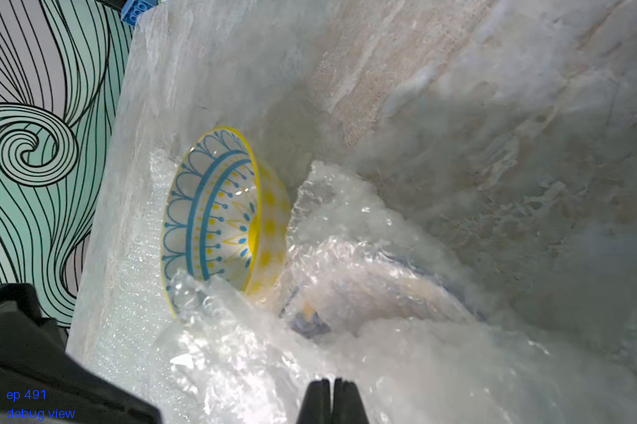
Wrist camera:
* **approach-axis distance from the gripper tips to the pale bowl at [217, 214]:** 17.9 centimetres.
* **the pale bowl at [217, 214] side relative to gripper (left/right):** Left.
